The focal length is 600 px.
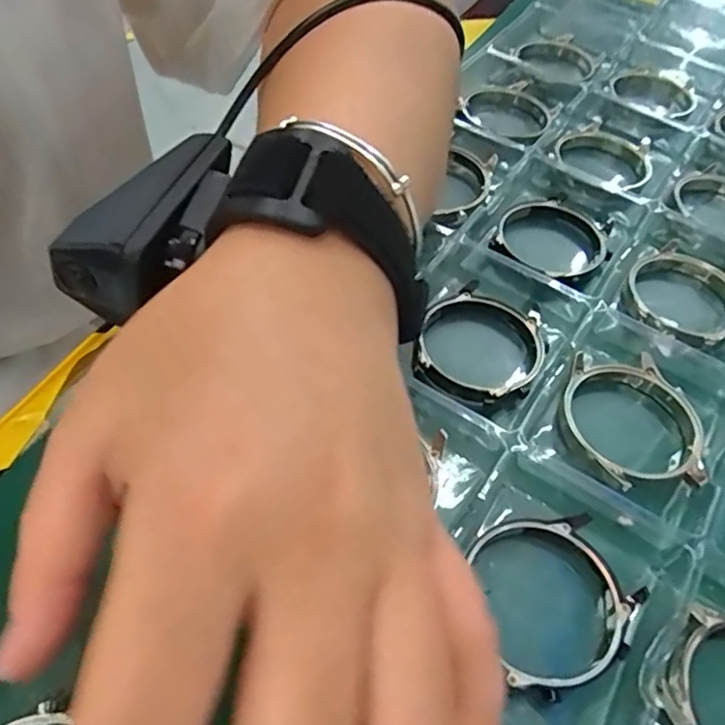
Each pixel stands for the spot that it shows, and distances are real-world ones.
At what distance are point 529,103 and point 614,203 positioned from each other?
0.267 feet

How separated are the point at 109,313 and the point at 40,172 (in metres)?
0.08

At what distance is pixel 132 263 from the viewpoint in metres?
0.16

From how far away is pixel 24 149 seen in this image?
20.8cm

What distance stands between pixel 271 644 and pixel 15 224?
199mm

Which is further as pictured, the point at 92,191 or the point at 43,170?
the point at 92,191

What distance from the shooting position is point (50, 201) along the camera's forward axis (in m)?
0.23

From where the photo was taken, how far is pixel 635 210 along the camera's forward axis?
0.27m

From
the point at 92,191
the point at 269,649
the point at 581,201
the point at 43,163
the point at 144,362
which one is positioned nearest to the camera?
the point at 269,649

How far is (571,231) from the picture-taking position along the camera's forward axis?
271 mm

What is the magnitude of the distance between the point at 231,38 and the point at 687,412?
8.99 inches

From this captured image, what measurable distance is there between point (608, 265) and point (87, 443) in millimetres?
214

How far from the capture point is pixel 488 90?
1.086 ft

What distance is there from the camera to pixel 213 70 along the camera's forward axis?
26.4cm

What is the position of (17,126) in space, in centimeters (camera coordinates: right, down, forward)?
(-11.4, -7.7, 20.1)

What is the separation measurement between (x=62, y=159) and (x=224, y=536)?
18.4cm

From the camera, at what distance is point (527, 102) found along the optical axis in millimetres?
322

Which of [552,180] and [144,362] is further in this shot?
[552,180]

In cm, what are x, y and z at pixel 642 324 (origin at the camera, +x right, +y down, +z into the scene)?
(10.8, -1.4, 23.2)

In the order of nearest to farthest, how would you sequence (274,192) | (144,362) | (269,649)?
(269,649), (144,362), (274,192)

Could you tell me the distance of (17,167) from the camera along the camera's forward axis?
21.1 centimetres

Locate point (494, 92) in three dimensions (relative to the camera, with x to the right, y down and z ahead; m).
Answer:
(0.071, -0.144, 0.329)

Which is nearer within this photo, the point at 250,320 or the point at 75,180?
the point at 250,320
